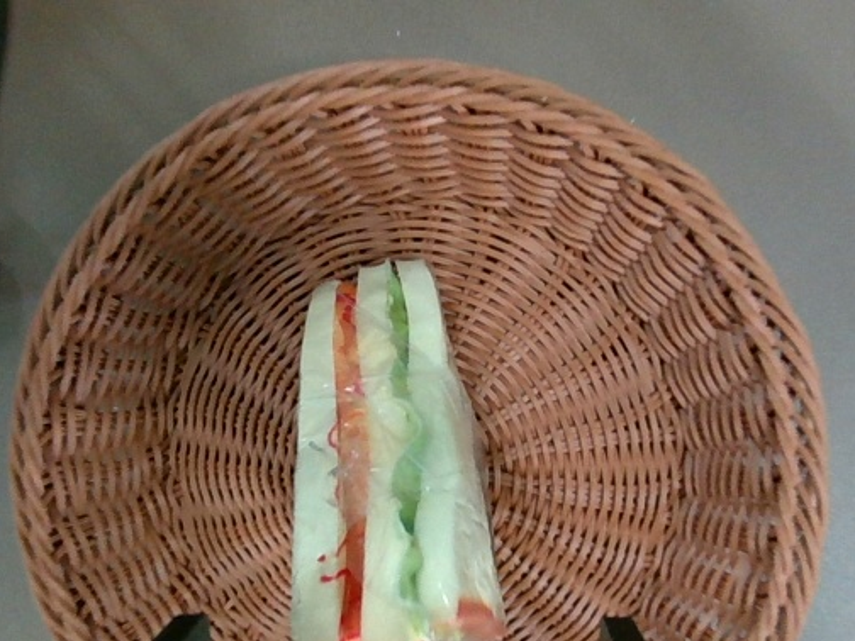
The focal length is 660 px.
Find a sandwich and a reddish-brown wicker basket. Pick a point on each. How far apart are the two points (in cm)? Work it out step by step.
Sandwich: pixel (387, 492), depth ≈ 17.8 cm
Reddish-brown wicker basket: pixel (676, 340), depth ≈ 24.6 cm
Offset across the image ≈ 11.2 cm
Depth offset = 24.6 − 17.8 = 6.8 cm
Total distance = √(offset across the image² + depth offset²) = √(11.2² + 6.8²) = 13.1 cm
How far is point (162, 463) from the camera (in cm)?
28.4
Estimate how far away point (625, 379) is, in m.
0.260
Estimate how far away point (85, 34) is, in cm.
28.2
